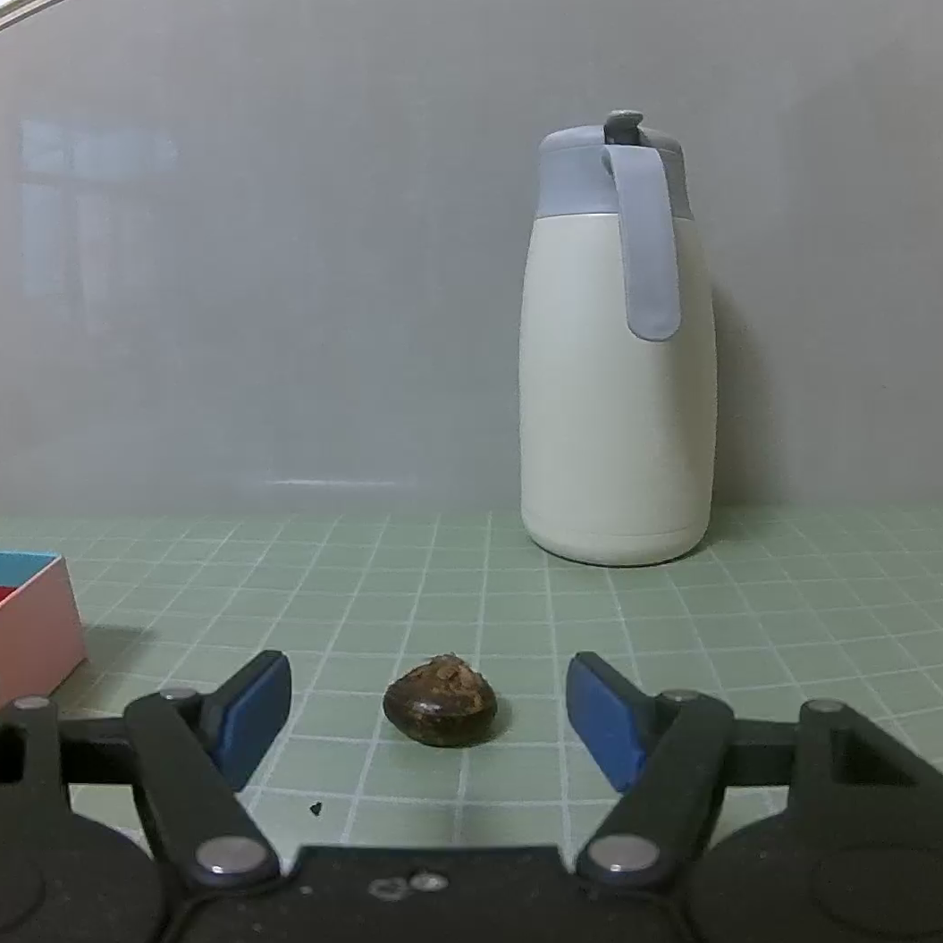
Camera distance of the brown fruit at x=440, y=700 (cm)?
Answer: The range from the camera to the brown fruit at x=440, y=700 is 24.2cm.
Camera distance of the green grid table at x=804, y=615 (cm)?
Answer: The range from the camera to the green grid table at x=804, y=615 is 31.6cm.
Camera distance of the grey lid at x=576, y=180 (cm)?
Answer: The range from the camera to the grey lid at x=576, y=180 is 33.9cm.
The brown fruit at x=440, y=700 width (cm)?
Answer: In reality, the brown fruit at x=440, y=700 is 3.9cm wide.
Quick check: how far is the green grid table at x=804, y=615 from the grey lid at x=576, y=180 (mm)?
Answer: The direct distance between the green grid table at x=804, y=615 and the grey lid at x=576, y=180 works out to 273mm.
